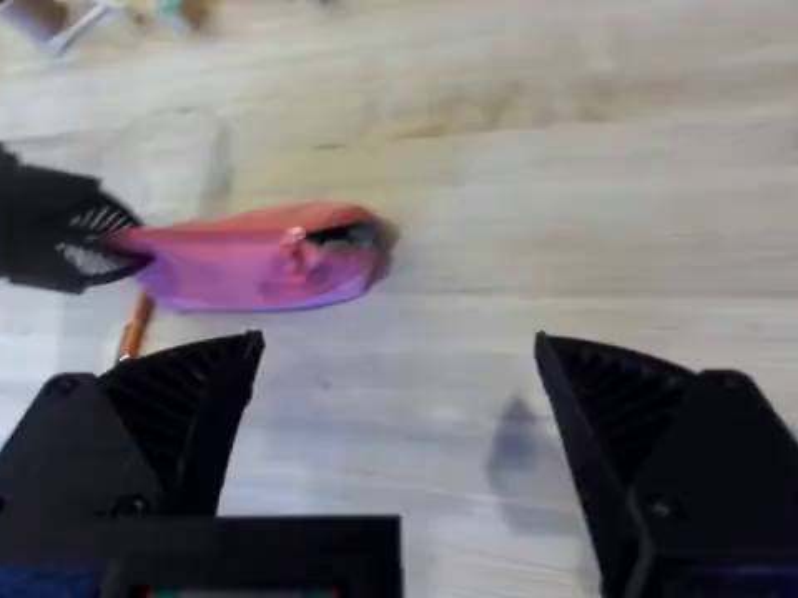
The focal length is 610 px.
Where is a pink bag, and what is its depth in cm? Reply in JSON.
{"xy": [276, 258], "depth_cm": 43.0}
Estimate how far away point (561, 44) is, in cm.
48.4
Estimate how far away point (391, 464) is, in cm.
44.7
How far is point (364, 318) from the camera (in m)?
0.484
